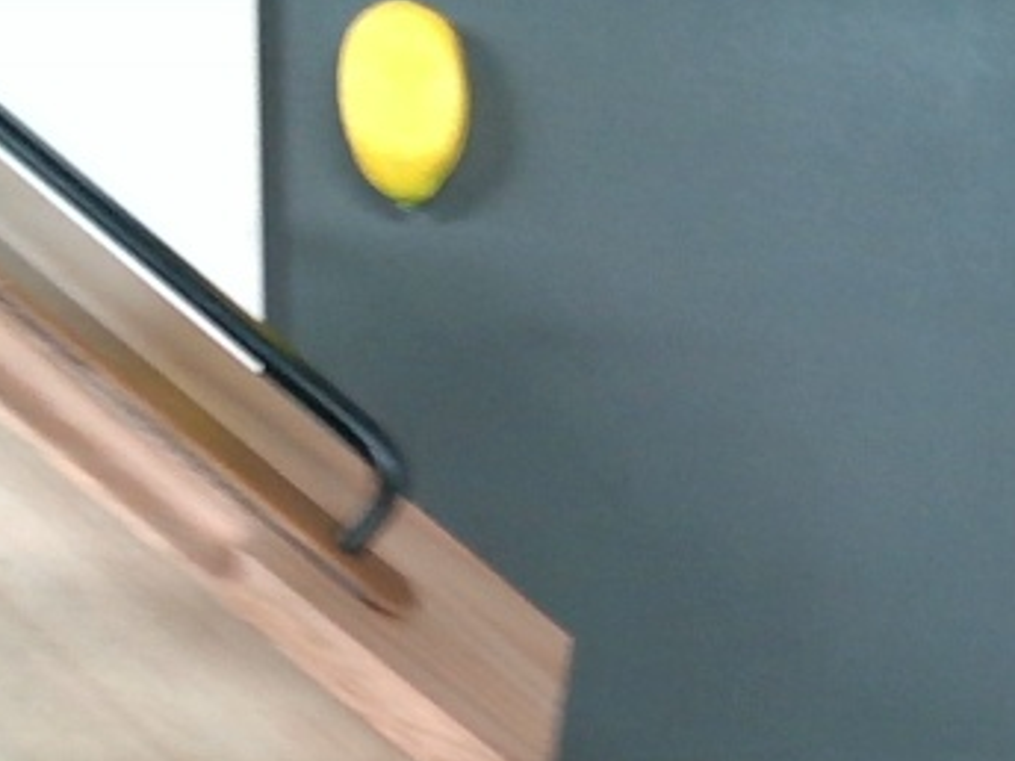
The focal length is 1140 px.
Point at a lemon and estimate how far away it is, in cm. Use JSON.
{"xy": [405, 101], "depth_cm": 48.8}
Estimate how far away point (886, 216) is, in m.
0.530
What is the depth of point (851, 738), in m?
0.594
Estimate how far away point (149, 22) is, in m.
0.520
